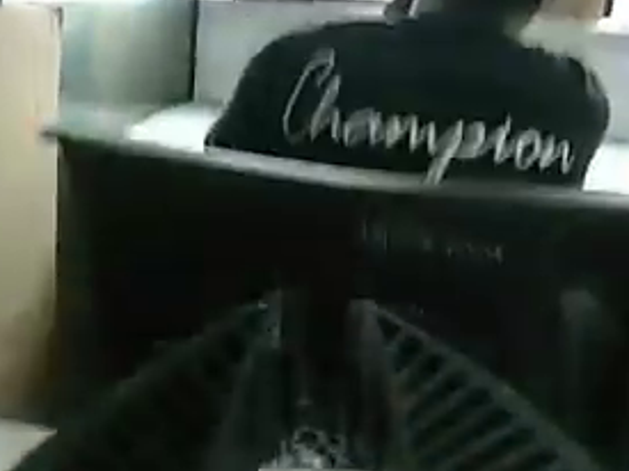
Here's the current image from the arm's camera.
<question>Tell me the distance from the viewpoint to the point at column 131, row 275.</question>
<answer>0.77 m</answer>
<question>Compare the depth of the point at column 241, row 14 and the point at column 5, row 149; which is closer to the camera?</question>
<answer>the point at column 5, row 149</answer>
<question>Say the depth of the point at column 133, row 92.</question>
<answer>1.83 m</answer>
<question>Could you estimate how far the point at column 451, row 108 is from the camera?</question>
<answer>0.93 m</answer>
